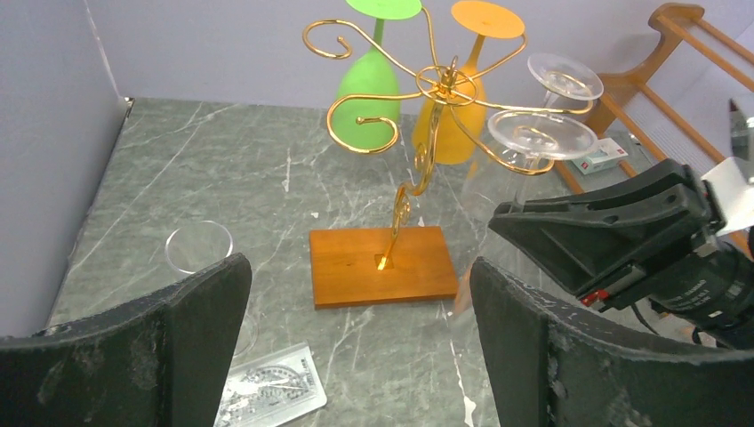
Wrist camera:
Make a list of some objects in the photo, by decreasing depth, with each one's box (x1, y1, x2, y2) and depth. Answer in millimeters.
white green box: [572, 138, 628, 175], 785 mm
wooden dish rack: [555, 3, 754, 254], 629 mm
clear plastic tray: [214, 342, 327, 427], 453 mm
green wine glass: [332, 0, 421, 149], 421 mm
clear plastic cup: [164, 221, 258, 359], 332 mm

